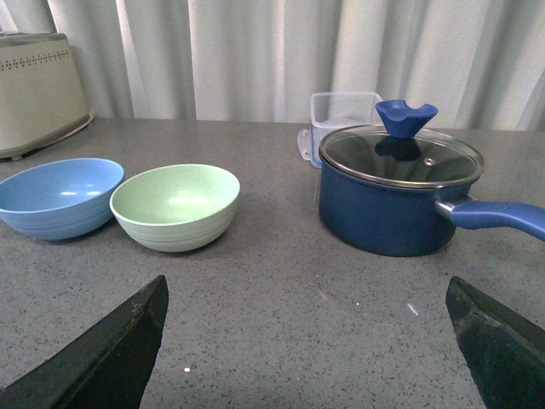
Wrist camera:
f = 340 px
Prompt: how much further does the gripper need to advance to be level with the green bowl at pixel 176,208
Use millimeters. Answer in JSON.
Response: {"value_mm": 290}

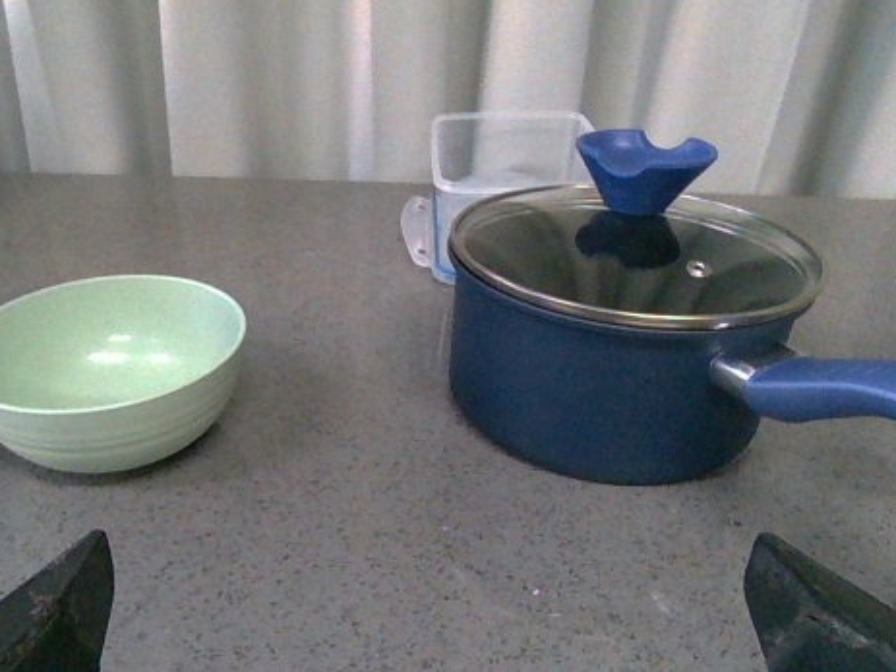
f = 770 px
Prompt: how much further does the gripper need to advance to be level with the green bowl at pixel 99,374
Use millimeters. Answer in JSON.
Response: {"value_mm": 287}

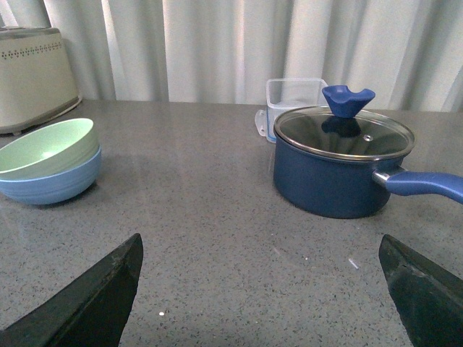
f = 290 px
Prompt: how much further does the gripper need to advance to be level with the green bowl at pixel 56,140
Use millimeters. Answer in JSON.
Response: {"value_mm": 326}

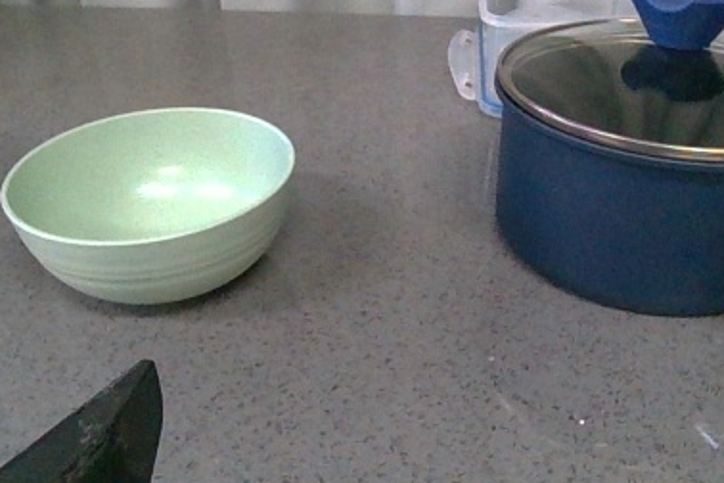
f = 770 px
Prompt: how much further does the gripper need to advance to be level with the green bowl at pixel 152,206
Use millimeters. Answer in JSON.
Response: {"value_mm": 288}

